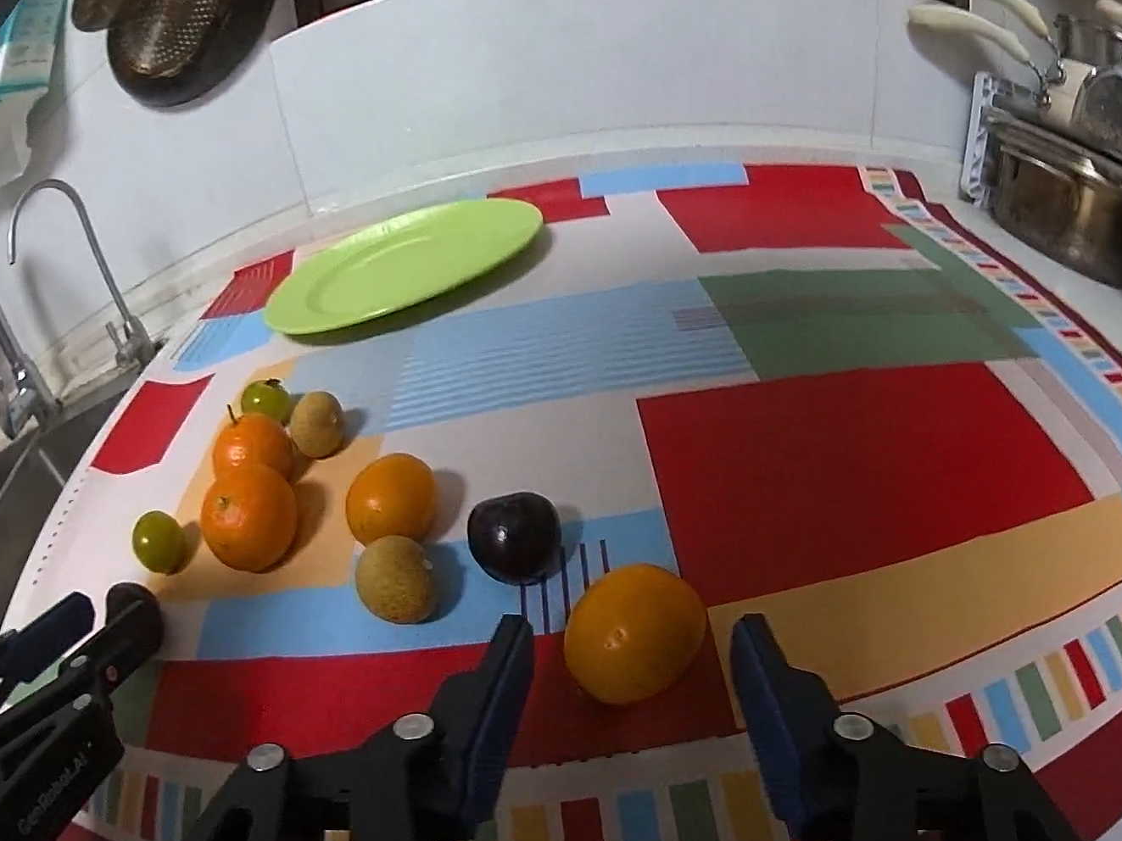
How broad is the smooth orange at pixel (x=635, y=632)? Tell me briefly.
Roughly 3.0 cm.
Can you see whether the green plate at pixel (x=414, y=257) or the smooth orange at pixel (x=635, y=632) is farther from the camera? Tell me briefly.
The green plate, by depth.
